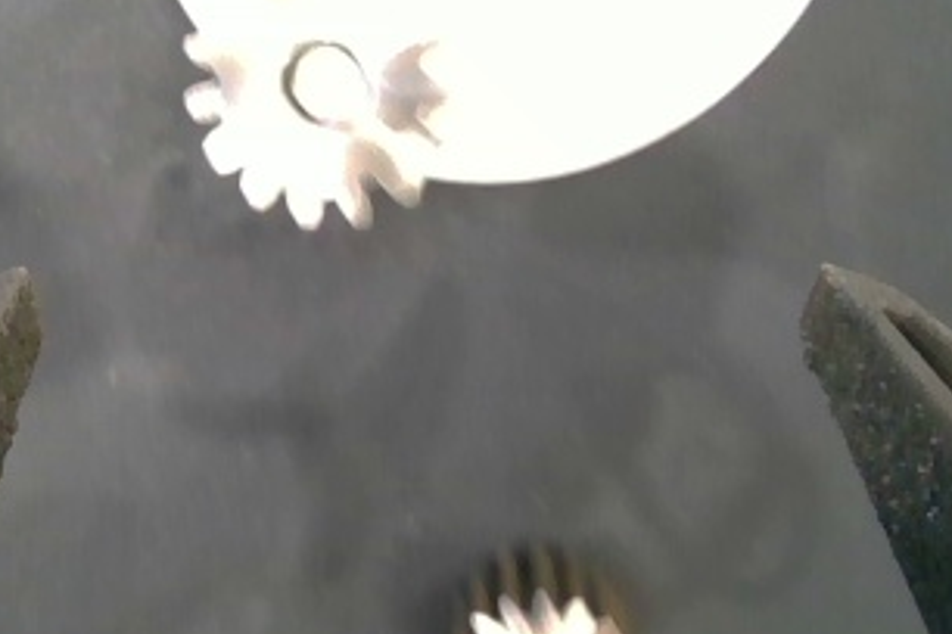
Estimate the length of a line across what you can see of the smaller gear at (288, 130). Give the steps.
Real size ≈ 4.6 cm
Opposite edges: (213, 130), (427, 130)
Size in the image = 427 - 213 = 214 px
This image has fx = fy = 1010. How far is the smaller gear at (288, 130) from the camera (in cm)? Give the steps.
Depth = focal length · real size / size in the image = 1010 · 4.6 / 214 = 21.7 cm
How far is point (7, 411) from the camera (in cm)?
11.3
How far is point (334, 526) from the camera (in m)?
0.25
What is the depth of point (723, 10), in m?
0.20
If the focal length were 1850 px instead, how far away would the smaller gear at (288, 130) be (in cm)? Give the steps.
Depth = focal length · real size / size in the image = 1850 · 4.6 / 214 = 39.8 cm
